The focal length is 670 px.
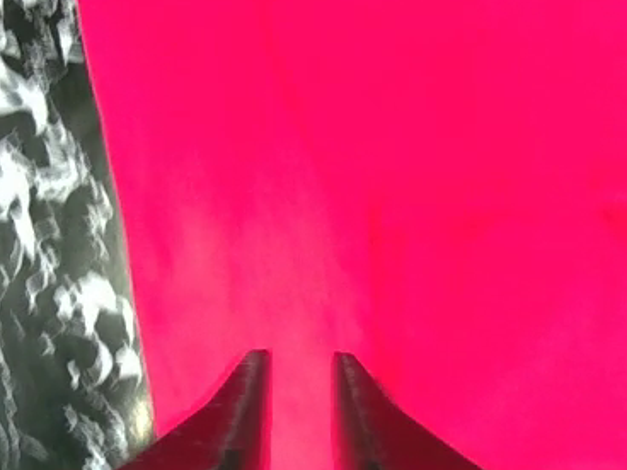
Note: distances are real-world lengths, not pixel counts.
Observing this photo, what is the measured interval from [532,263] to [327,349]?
0.262 feet

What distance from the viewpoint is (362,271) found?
0.240 m

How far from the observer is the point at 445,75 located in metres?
0.222

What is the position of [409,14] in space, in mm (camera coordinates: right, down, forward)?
(31, -71, 219)

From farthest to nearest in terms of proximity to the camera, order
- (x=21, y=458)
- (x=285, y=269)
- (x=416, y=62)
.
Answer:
(x=21, y=458)
(x=285, y=269)
(x=416, y=62)

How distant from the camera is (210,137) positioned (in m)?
0.234

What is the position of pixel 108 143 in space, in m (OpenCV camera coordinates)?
(-0.073, -0.032, 0.240)

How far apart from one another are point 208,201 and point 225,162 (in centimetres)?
1.6

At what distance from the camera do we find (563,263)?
233 mm

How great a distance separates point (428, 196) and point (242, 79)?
75 mm

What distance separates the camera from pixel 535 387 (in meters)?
0.243

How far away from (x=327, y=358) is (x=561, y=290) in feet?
0.286

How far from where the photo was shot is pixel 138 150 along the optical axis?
0.781 ft

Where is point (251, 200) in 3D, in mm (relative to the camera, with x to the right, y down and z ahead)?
(-22, -12, 238)

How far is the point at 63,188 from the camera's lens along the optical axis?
0.814 ft

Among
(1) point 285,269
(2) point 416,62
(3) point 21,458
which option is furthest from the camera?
(3) point 21,458

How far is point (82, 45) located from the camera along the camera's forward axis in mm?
235

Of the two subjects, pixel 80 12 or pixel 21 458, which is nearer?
pixel 80 12

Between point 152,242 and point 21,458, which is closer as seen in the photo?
point 152,242

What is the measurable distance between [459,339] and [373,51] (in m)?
0.105

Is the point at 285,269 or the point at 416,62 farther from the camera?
the point at 285,269

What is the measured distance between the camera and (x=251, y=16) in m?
0.225

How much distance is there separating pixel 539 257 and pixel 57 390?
19.5cm
